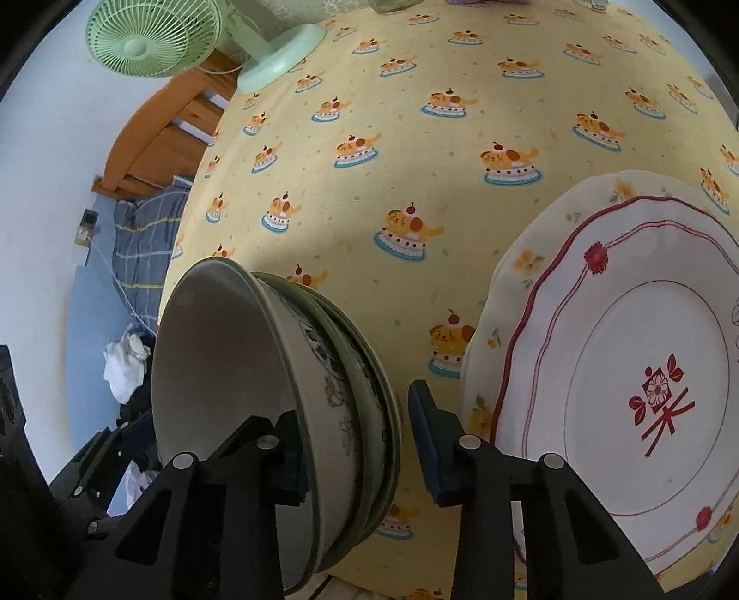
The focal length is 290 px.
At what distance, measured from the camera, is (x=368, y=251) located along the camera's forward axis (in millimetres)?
179

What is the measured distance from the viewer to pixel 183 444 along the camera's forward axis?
0.380 ft

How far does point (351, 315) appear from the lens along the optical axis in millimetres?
178

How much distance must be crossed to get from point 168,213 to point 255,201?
2.522ft

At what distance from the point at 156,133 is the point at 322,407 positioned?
0.915 meters

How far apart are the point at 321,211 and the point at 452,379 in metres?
0.148

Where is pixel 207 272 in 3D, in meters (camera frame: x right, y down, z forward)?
(-0.060, -0.017, 0.095)

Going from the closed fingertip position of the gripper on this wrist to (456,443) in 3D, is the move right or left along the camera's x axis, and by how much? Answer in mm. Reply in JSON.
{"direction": "right", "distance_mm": 26}

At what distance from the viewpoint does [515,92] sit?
142 mm

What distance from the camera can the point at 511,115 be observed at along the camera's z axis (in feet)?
0.470

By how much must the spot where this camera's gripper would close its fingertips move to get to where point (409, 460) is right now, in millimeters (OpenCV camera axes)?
(23, 47, 19)

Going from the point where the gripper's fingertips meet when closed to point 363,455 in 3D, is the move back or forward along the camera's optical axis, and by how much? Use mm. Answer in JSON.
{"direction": "back", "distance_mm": 52}

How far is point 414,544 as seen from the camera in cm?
13.6

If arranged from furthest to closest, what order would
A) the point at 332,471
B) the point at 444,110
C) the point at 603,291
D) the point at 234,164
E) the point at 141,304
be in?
1. the point at 141,304
2. the point at 234,164
3. the point at 444,110
4. the point at 603,291
5. the point at 332,471

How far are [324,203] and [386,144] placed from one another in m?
0.066

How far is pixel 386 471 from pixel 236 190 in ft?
0.962

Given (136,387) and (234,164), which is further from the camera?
(136,387)

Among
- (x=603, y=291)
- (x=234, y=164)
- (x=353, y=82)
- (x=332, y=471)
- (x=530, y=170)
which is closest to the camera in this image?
(x=332, y=471)

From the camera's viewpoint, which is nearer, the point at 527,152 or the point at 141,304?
the point at 527,152

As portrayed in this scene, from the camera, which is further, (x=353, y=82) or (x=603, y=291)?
(x=353, y=82)

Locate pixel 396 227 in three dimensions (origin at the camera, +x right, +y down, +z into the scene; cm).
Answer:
(1.8, -5.6, 17.3)

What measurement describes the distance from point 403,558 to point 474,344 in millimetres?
154

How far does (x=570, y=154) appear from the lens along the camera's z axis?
12.4 centimetres

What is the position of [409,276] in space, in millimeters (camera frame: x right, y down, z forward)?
(25, -23, 165)

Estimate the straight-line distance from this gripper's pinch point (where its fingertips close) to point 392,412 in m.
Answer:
0.040

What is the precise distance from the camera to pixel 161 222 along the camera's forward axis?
0.725m

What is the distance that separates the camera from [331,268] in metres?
0.190
